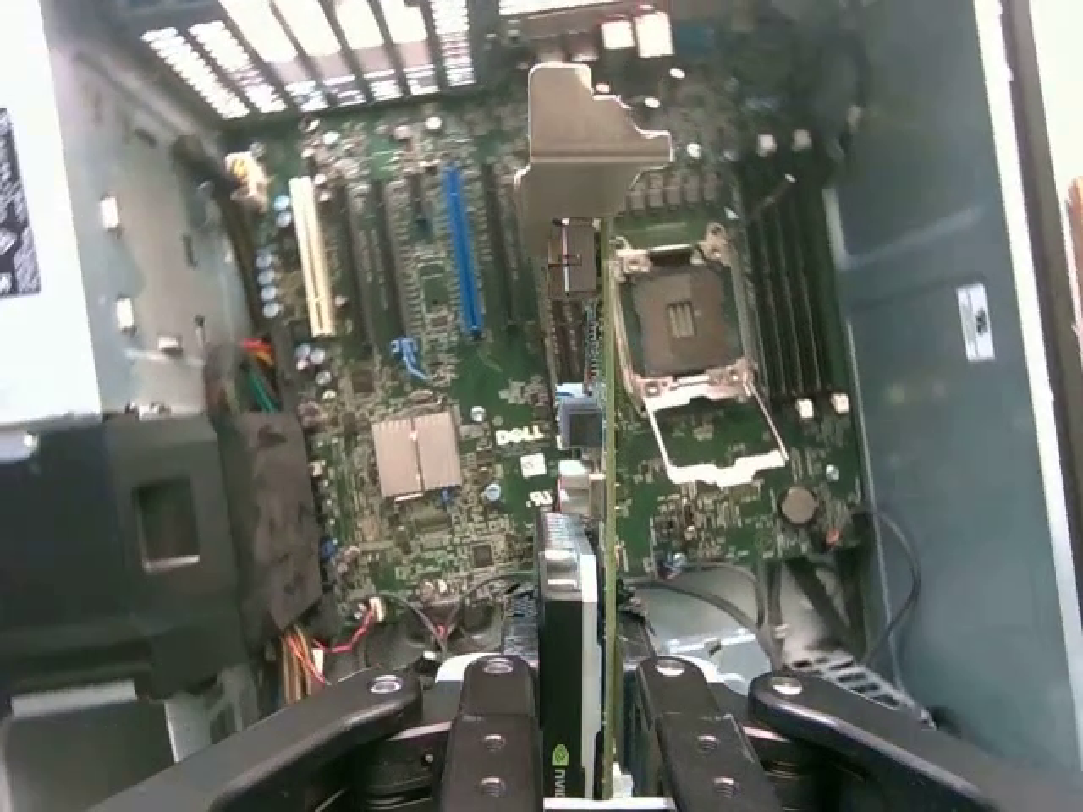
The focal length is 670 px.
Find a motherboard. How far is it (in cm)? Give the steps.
Position in the image: (449, 379)
Edges: (285, 358), (833, 295)
Apparent span = √((833 - 285)² + (358 - 295)²) = 552 px
Physical span ≈ 30.9 cm
Distance = focal length · physical span / apparent span = 670 · 30.9 / 552 = 37.5 cm
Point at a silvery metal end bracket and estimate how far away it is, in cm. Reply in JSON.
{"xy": [588, 151], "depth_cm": 12.4}
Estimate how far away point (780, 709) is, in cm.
9.4
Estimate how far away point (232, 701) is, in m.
0.283
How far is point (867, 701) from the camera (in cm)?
9.5
